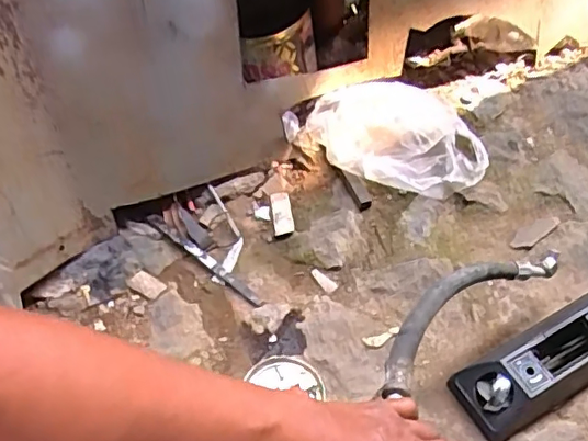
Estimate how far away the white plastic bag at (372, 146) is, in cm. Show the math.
Edge pixels: (281, 116), (482, 180)
True span ~ 33.7 cm
Span in the image = sqrt((482 - 281)**2 + (180 - 116)**2) = 211 px
Focal length ~ 620 px
Distance from the camera = focal length * true span / span in the image = 620 * 33.7 / 211 = 99.0 cm
